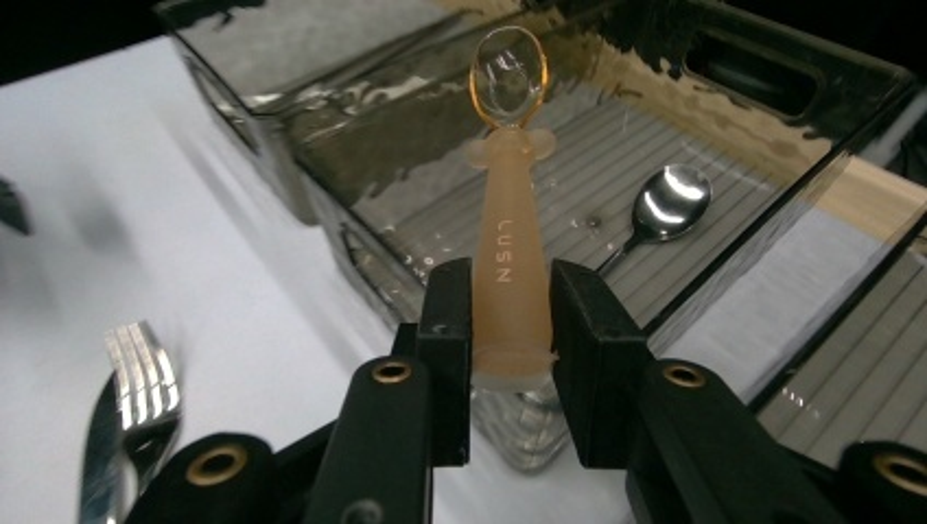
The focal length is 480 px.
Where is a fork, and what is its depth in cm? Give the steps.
Position in the image: (145, 380)
Edges: (119, 411), (179, 401)
Apparent size = sqrt((179 - 119)^2 + (411 - 401)^2) = 61 px
Actual size ≈ 2.6 cm
Distance = focal length * actual size / apparent size = 480 * 2.6 / 61 = 20.5 cm
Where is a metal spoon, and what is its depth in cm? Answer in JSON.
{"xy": [674, 197], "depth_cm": 25.5}
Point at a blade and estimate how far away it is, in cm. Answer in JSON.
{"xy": [101, 485], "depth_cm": 18.8}
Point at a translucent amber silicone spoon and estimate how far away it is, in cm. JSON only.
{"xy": [512, 356], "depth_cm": 8.3}
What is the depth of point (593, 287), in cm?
8.6
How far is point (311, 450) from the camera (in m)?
0.065
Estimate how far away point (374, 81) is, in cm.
24.0
